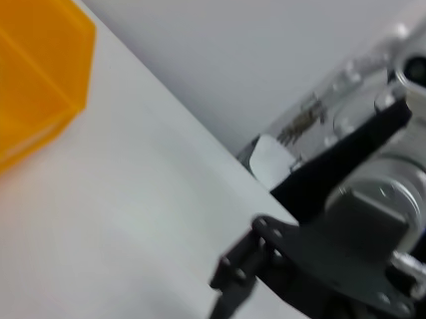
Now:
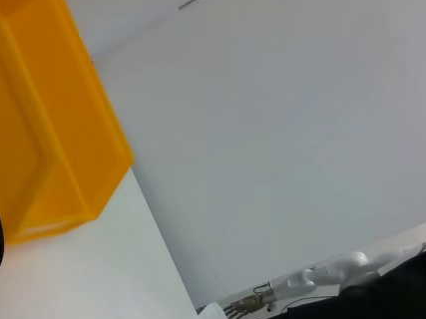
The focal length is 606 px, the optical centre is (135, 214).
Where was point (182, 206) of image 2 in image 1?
[182, 56]
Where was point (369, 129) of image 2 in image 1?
out of view
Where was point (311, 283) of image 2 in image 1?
[357, 77]
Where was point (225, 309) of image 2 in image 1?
[279, 138]
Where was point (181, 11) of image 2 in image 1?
out of view
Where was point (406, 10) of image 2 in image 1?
out of view
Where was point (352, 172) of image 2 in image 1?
out of view
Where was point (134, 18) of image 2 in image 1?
out of view
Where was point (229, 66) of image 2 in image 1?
out of view
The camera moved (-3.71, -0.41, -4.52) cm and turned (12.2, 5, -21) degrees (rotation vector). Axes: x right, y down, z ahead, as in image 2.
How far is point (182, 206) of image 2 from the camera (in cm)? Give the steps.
In image 1: (182, 56)
Lens distortion: small
Without the rotation = (182, 56) rotated by (-12.2, -5, 21) degrees = (158, 203)
Disparity in x = 158 - 182 = -24 px
Pixels from centre = 158 - 135 = 23 px
Depth = (focal length * move right - pixels from centre * move ahead) / disparity = (606 * (-3.71) - 23 * (-4.52)) / (-24) = (-2248.26 - (-103.96)) / (-24) = -2144.3 / (-24) = 89.3 cm
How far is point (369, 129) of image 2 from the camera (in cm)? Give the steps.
In image 1: out of view, so can't triangulate
Depth: about 79.0 cm
